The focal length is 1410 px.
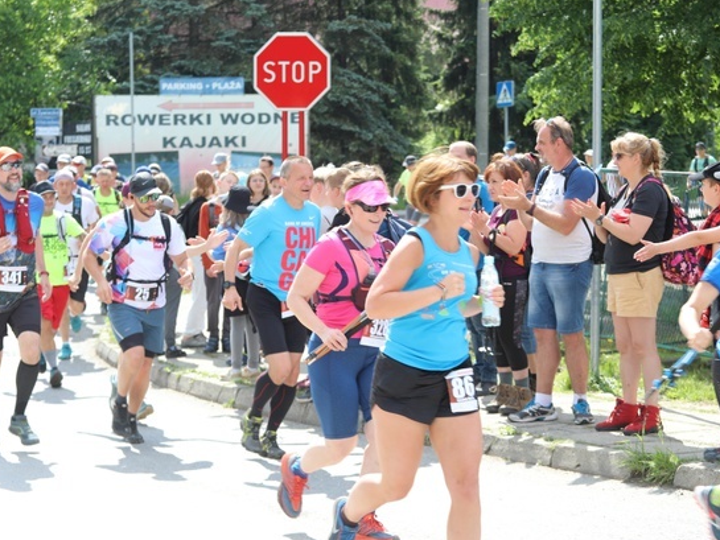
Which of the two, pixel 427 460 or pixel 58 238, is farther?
pixel 58 238

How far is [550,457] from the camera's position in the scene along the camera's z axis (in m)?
9.04

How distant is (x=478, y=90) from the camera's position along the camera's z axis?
28.0 metres

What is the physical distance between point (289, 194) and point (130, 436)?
2.18 metres

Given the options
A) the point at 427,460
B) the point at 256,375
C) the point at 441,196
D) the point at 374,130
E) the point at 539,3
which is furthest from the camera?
the point at 374,130

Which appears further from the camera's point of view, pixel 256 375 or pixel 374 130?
pixel 374 130

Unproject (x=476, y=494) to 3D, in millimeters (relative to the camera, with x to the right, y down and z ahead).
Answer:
(462, 892, 5597)

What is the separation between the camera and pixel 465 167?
18.9 ft

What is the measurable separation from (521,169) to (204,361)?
485 cm

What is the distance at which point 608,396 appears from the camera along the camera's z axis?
11136mm

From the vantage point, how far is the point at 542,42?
20.1 m

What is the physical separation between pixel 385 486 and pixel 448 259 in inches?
39.4

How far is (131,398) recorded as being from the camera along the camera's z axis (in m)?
10.2

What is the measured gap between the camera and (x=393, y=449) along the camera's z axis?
5803 mm

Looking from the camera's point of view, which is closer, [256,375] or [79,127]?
[256,375]

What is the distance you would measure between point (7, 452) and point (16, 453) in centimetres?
8

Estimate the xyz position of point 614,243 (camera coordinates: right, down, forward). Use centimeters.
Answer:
(170, -18, 939)

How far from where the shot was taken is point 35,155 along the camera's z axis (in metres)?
49.9

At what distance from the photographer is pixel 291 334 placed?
9423 mm

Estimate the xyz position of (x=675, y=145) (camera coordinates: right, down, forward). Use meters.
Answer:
(9.68, -3.81, 43.31)

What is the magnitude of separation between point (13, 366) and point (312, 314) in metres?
8.15

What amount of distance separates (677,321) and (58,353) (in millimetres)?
6607

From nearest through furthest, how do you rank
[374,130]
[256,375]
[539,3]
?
1. [256,375]
2. [539,3]
3. [374,130]
